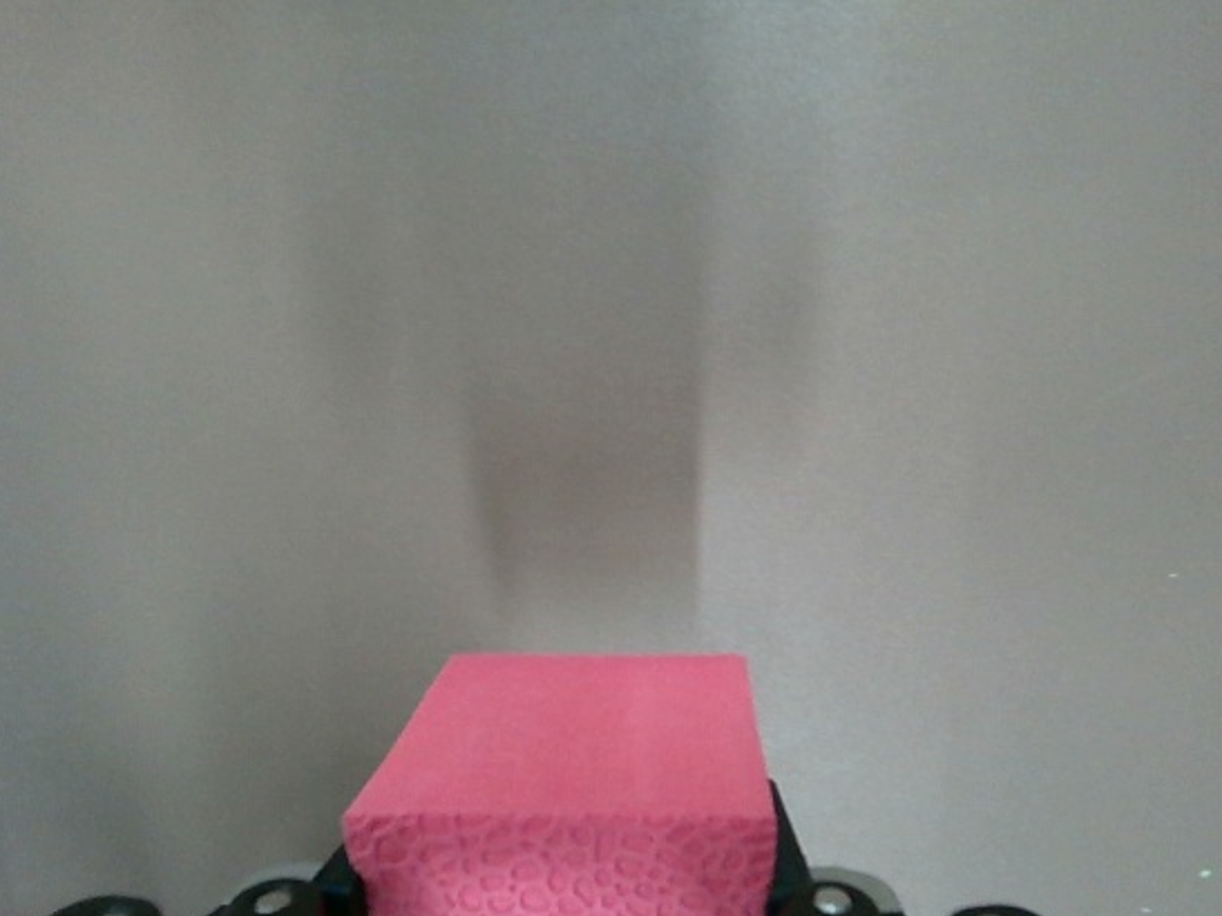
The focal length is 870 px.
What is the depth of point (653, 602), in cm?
26.9
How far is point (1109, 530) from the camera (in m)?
0.258
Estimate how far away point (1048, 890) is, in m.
0.282
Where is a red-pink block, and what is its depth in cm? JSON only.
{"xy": [564, 827], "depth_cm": 11.7}
